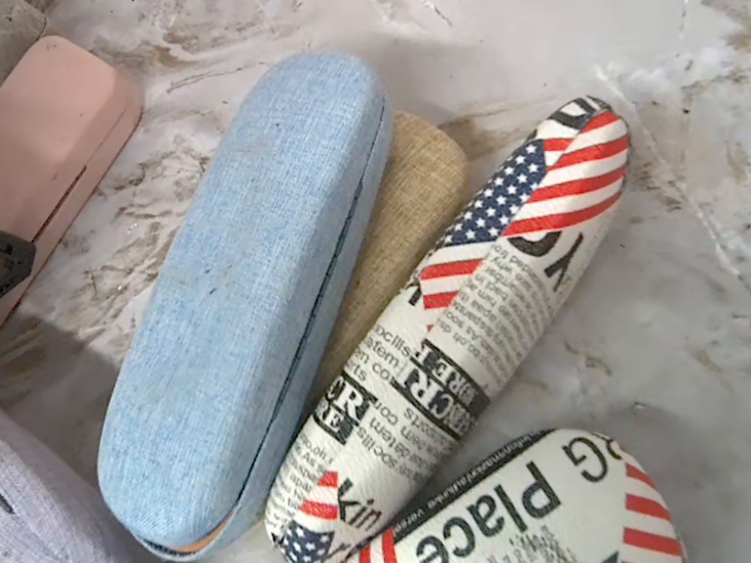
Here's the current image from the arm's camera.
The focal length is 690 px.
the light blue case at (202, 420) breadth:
5.8 cm
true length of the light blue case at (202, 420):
15.6 cm
